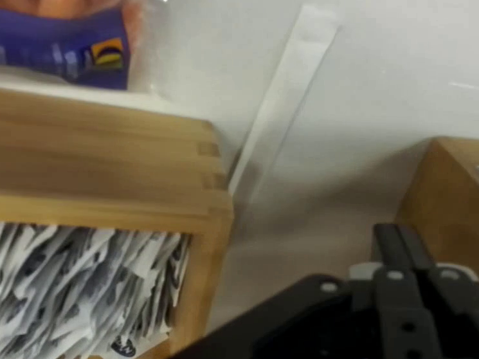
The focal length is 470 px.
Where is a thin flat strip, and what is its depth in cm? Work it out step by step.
Position in the image: (283, 103)
Endpoints: (240, 200), (324, 8)
Span in pixels = √((324 - 240)² + (200 - 8)²) = 210 px
Actual span ≈ 8.9 cm
Distance from the camera = focal length · actual span / span in pixels = 470 · 8.9 / 210 = 19.9 cm
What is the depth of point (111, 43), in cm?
14.3
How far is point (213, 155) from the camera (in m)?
0.174
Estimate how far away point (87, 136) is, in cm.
15.6
